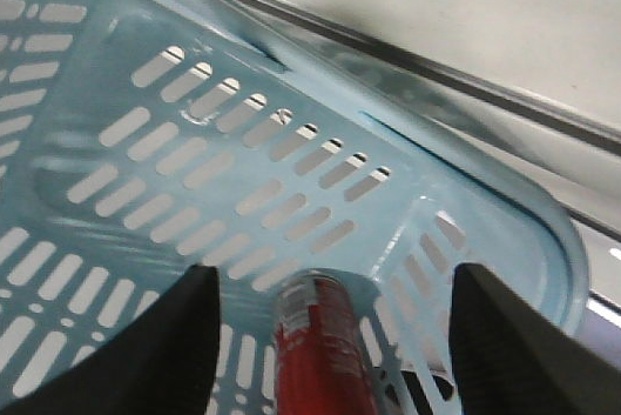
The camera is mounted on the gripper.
fingertips to the basket under 0.7 m? (Y/N) -> Y
